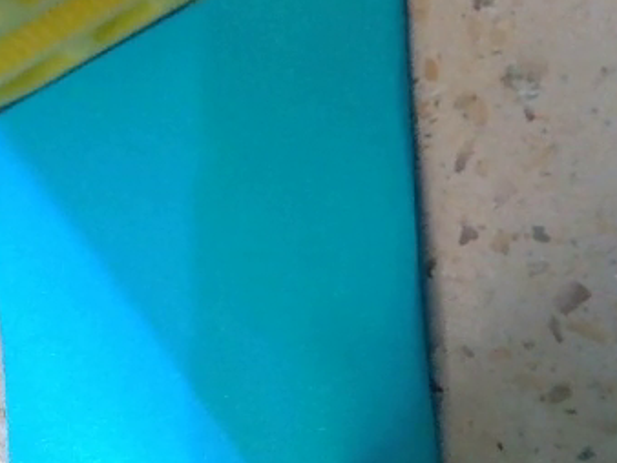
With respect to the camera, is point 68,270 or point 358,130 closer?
point 358,130

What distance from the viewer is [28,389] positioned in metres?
0.145

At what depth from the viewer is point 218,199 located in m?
0.097

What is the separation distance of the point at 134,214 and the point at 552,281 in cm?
6.7

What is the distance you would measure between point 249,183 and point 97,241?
0.040m

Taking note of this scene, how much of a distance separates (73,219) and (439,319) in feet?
0.239

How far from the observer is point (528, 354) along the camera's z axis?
0.231 ft

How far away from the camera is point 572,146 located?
65 mm

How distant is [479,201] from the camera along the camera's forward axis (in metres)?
0.072

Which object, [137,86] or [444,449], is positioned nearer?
[444,449]

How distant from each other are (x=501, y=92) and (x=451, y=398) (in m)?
0.033

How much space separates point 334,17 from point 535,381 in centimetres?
4.5

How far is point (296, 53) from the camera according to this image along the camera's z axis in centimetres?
8.4

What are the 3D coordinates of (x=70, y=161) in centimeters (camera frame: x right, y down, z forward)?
(-4.0, -1.2, 12.3)

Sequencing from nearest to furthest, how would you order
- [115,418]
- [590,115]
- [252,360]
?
[590,115] < [252,360] < [115,418]

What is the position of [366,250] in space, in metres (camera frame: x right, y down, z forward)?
(0.007, 0.002, 0.081)

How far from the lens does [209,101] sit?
0.313ft

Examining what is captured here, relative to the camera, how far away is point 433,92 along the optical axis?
7.5 centimetres

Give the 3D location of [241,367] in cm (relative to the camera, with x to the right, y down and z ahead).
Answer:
(-0.9, 1.9, 9.9)

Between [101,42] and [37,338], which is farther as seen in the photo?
[37,338]

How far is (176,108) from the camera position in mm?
101

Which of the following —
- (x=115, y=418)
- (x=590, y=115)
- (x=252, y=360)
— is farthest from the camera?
(x=115, y=418)
